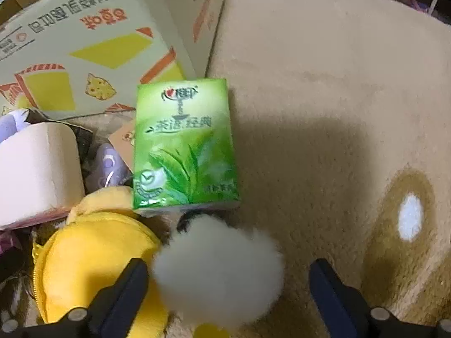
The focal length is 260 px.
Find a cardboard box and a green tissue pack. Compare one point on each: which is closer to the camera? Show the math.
Cardboard box: pixel (124, 11), depth ≈ 9.0 cm
Green tissue pack: pixel (184, 168), depth ≈ 12.5 cm
Comparison: 9.0 < 12.5
Closer to the camera: cardboard box
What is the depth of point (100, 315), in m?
0.072
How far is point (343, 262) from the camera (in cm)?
13.2
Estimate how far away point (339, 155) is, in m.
0.146
